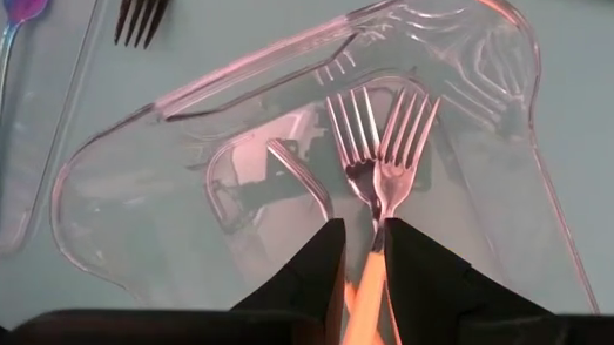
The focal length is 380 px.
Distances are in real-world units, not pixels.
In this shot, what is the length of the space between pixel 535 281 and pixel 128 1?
29.3cm

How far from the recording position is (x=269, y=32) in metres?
0.22

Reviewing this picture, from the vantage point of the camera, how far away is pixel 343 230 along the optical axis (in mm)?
94

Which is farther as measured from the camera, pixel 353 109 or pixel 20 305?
pixel 20 305

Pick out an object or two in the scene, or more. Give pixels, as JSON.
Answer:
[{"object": "orange-handled fork", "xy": [363, 309]}]

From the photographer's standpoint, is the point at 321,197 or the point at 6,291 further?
the point at 6,291

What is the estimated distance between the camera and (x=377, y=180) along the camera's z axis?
214mm

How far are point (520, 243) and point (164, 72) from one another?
0.24 m

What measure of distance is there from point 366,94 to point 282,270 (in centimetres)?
15.7

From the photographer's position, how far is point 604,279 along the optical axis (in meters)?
0.22

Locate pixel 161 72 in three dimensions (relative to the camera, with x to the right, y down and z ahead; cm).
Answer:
(-8.5, -5.9, 22.6)

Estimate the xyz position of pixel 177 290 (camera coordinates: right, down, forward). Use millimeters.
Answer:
(-80, 74, 242)

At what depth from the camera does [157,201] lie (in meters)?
0.23

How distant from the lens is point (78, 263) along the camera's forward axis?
249mm

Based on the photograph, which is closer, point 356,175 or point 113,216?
point 356,175

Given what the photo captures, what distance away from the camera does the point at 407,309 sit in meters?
0.08

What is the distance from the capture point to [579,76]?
0.20m

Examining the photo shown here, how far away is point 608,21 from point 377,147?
14.6cm
